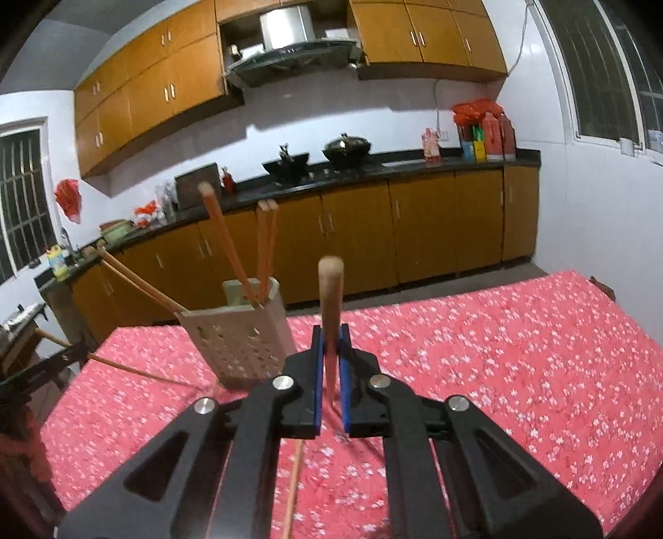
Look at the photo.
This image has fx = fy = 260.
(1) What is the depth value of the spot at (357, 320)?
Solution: around 0.437 m
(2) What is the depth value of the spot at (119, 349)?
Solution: around 0.436 m
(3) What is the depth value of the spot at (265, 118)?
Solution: around 1.629 m
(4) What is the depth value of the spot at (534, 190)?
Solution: around 1.295 m
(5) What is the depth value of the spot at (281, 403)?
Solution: around 0.072 m
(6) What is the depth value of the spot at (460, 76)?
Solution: around 1.365 m
